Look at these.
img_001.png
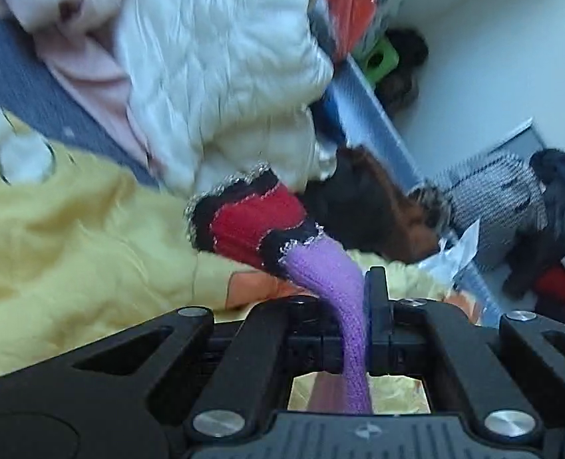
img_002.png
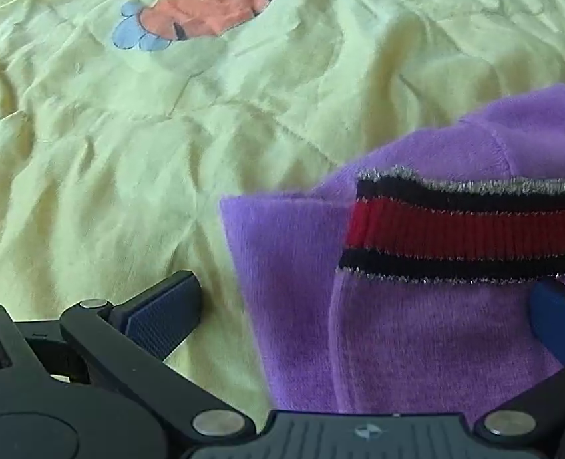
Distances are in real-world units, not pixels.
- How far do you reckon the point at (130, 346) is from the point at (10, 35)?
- That's roughly 0.7 ft.
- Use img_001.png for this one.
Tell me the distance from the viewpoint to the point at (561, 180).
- 6.6 ft from the camera.
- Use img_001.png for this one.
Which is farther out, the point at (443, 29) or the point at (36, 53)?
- The point at (443, 29) is the farther one.
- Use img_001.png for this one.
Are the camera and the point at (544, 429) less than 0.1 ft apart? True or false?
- False.
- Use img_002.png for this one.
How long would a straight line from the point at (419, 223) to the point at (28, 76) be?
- About 0.6 ft.
